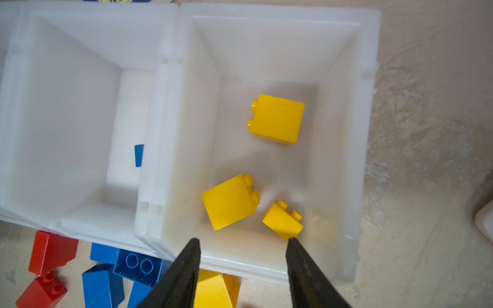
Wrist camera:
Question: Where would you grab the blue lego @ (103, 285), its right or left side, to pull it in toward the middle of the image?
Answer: Right.

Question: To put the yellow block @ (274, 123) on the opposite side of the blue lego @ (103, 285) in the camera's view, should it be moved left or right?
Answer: Left.

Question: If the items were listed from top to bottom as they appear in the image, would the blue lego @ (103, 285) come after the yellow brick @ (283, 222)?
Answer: Yes.

